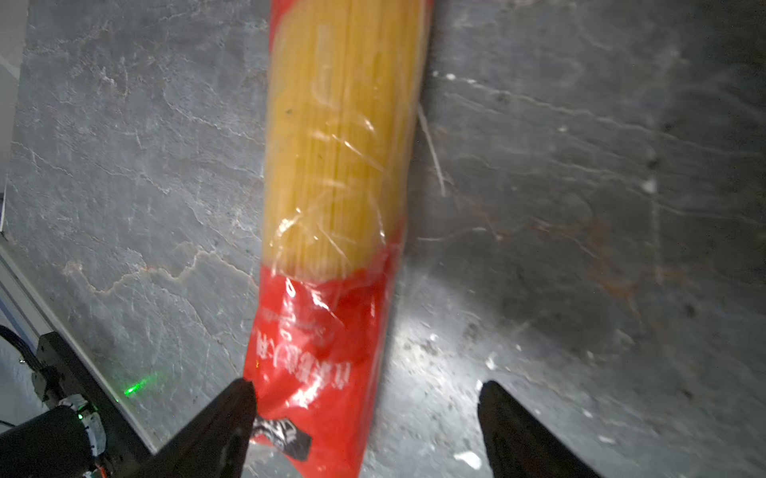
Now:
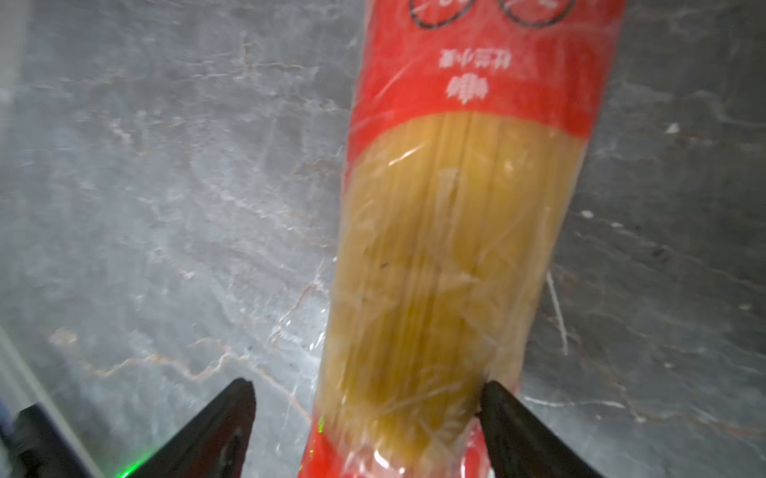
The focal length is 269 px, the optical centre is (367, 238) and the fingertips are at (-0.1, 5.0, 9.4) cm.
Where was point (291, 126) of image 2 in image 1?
[235, 47]
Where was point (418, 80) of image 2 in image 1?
out of view
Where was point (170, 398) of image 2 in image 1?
[158, 302]
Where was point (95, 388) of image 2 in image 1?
[100, 307]
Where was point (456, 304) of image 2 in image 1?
[342, 132]
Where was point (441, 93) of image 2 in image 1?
out of view
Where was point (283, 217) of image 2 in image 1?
[234, 125]
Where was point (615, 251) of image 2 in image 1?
[472, 102]
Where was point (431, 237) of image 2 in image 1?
[318, 83]
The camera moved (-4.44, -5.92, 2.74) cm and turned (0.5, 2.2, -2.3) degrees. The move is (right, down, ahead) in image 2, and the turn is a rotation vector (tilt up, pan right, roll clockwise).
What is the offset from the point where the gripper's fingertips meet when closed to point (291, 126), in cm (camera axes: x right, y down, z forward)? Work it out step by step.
In image 1: (235, 47)
Lens distortion: small, but non-square pixels can throw off triangulation
Depth ≈ 13.6 cm
Right of the camera ≈ -3.8 cm
Down from the camera ≈ -5.3 cm
From the fingertips = (right, down, depth) − fingertips = (-3.8, -5.3, 13.6) − (-0.1, 5.0, 9.4) = (-3.7, -10.3, 4.2) cm
Would closing now pinch that exact spot? no
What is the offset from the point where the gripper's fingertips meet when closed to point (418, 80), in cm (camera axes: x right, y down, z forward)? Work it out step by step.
In image 1: out of view, so can't triangulate
Depth ≈ 8.2 cm
Right of the camera ≈ 1.6 cm
Down from the camera ≈ -4.5 cm
From the fingertips = (right, down, depth) − fingertips = (1.6, -4.5, 8.2) − (-0.1, 5.0, 9.4) = (1.7, -9.5, -1.2) cm
Would closing now pinch that exact spot? no
